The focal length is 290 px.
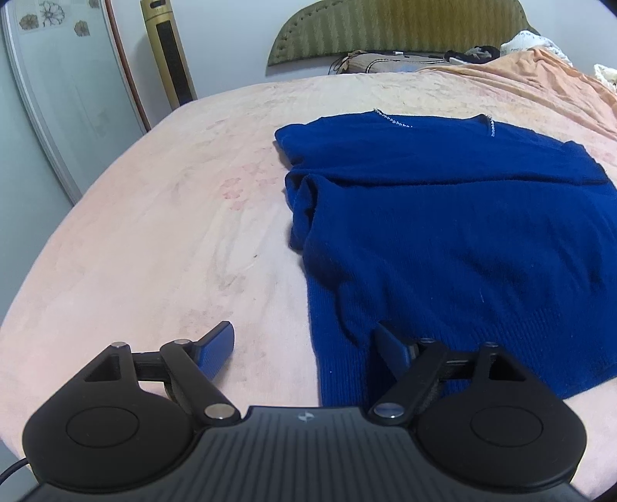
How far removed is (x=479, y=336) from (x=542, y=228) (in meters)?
0.131

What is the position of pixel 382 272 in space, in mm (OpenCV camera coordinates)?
(49, 10, 170)

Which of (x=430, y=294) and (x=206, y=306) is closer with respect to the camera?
(x=430, y=294)

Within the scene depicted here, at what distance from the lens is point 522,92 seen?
446 mm

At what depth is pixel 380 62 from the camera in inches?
36.97

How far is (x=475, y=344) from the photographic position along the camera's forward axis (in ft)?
0.433

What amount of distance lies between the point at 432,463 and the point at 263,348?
12.9 cm

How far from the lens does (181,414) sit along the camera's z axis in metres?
0.056

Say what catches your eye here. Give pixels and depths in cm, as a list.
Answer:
- pink bed sheet (154, 232): 26.2 cm
- dark blue knit sweater (444, 232): 19.2 cm

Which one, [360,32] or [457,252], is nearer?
[457,252]

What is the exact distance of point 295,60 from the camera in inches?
48.16

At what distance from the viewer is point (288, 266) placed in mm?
204

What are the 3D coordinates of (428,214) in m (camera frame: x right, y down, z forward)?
(0.098, -0.031, 0.208)

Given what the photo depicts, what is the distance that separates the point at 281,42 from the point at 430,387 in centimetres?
151.0

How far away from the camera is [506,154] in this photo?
269 mm

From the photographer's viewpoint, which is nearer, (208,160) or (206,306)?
(206,306)

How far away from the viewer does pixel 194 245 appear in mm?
237

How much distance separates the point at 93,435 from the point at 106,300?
202 millimetres
